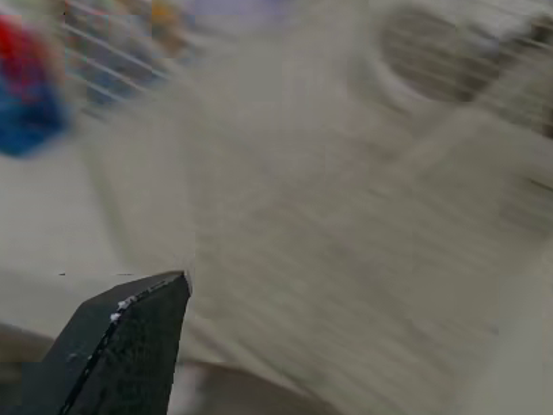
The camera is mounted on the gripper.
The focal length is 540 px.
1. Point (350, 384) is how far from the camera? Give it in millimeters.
~312 mm
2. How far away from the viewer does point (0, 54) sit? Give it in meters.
~0.510 m
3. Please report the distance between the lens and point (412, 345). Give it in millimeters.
~329 mm
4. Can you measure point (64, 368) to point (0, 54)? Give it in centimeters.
~52.0 cm
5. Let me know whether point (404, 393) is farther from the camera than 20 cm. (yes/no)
yes
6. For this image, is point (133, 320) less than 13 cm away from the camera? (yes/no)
yes
